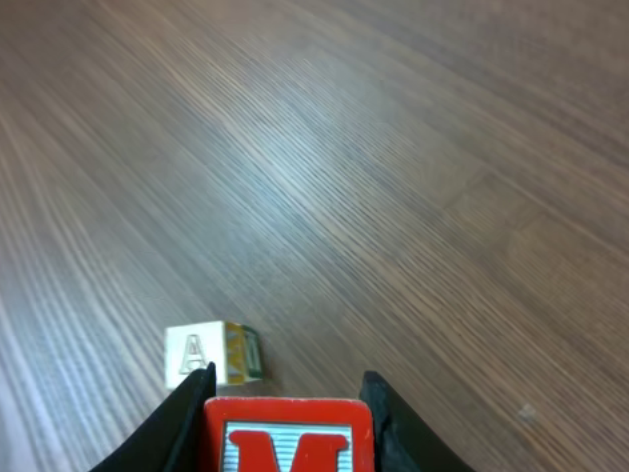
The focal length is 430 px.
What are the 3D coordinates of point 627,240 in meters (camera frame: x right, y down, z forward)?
(0.171, 0.003, 0.246)

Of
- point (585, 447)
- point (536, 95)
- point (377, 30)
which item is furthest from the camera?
point (377, 30)

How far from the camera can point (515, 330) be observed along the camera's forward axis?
0.240m

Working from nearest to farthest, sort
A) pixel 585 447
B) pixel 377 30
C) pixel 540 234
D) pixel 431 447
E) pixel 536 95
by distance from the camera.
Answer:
pixel 431 447, pixel 585 447, pixel 540 234, pixel 536 95, pixel 377 30

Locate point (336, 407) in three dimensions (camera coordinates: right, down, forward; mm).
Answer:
(4, 30, 77)

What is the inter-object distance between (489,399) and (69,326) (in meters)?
0.265

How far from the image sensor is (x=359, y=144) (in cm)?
29.2

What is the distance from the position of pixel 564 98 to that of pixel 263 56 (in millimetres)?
209

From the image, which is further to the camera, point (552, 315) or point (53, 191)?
point (53, 191)

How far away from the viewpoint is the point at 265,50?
13.06 inches

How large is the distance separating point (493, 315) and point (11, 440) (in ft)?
1.011

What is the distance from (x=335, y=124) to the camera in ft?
0.983

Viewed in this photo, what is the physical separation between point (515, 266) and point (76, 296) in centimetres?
28.3

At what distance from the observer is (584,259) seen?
246 mm

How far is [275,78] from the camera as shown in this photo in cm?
32.1

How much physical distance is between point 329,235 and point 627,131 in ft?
0.610

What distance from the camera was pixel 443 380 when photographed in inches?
9.36

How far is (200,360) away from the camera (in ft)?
0.657

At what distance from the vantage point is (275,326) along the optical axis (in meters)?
0.262

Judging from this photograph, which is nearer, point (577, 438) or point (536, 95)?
point (577, 438)

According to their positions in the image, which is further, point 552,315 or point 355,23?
point 355,23

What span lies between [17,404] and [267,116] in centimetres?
25.9

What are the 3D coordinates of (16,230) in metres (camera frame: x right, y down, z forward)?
(-0.230, -0.005, 0.318)
